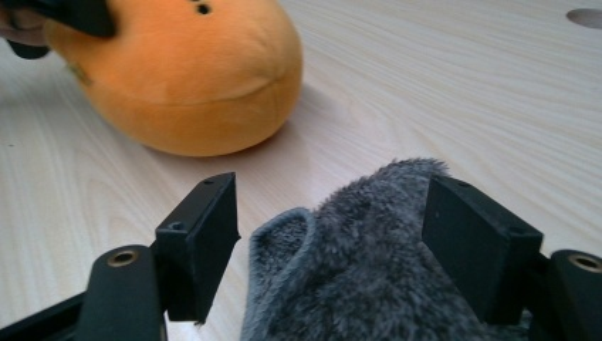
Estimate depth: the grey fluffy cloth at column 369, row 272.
0.118 meters
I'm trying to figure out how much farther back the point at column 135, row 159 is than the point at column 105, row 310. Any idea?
0.167 meters
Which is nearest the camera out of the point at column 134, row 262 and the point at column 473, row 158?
the point at column 134, row 262
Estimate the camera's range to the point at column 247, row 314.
0.136 meters
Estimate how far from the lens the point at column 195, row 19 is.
0.159 meters
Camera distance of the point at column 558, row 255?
0.063 meters
